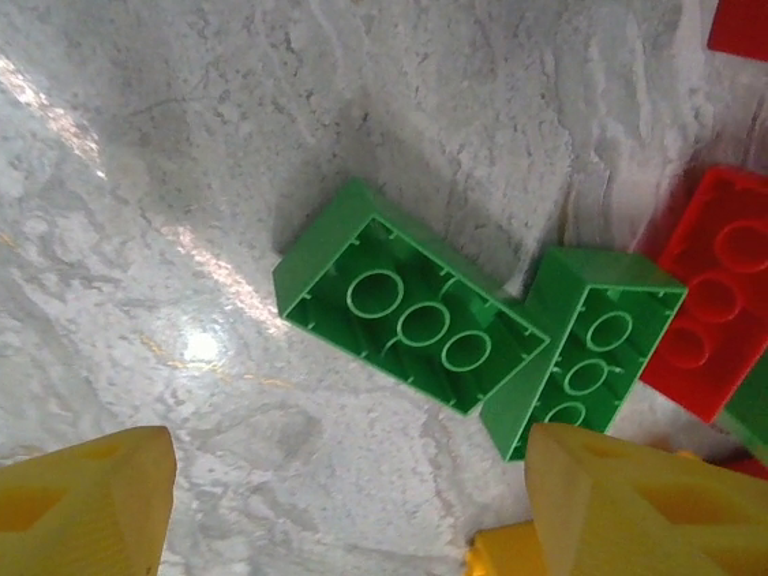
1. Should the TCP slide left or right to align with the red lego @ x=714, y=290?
Hmm, right.
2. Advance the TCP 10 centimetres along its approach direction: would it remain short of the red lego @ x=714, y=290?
no
